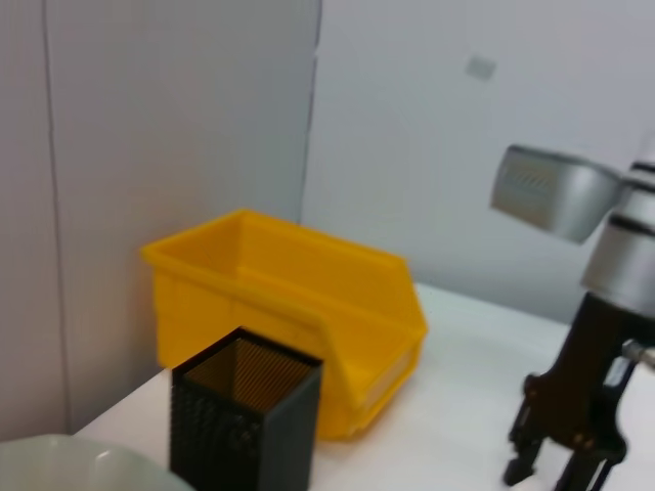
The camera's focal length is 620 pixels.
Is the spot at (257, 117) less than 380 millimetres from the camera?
nope
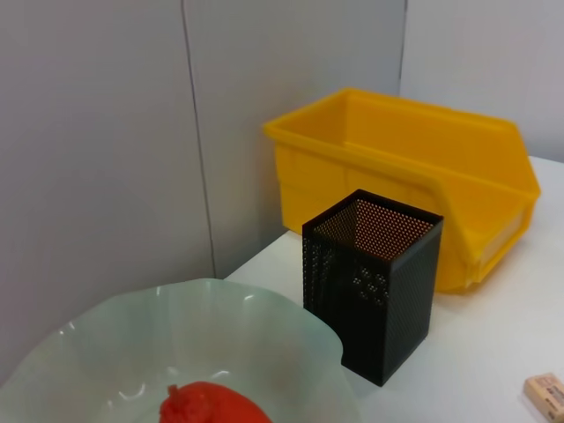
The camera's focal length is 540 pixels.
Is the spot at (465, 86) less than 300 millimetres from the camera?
nope
